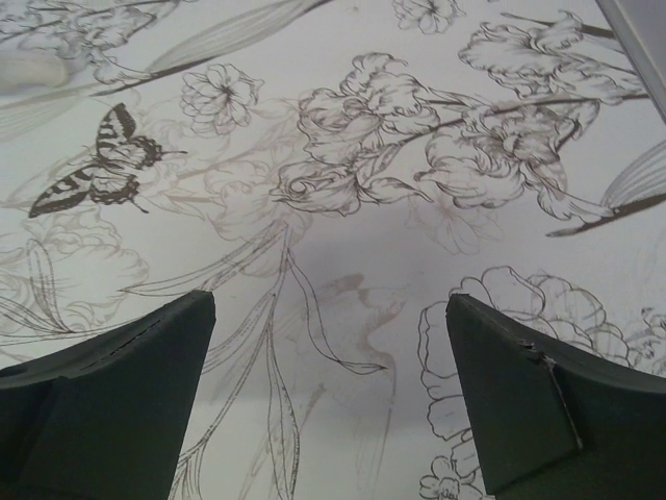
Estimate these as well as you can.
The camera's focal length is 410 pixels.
If I drew a straight line from point (44, 177) to point (527, 282), how long would it be?
1: 28.2 cm
2: 8.3 cm
3: 18.7 cm
4: 12.4 cm
Answer:
1
Between point (44, 177) and point (405, 54), which is further from where the shot was taken?
1: point (44, 177)
2: point (405, 54)
Answer:
2
For this image, determine the depth of point (125, 99).
1: 47.0 cm
2: 26.8 cm
3: 82.5 cm
4: 15.2 cm
Answer:
2
